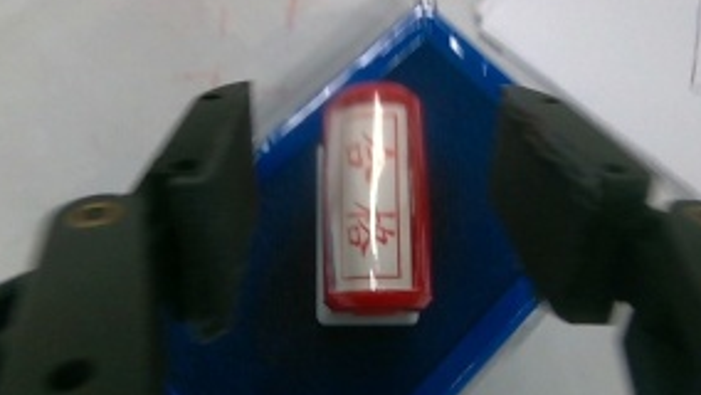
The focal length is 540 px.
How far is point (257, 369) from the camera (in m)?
0.134
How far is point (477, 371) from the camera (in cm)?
13.4
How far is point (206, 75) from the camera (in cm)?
17.3
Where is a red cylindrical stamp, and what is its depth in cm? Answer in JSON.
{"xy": [376, 181], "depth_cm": 10.5}
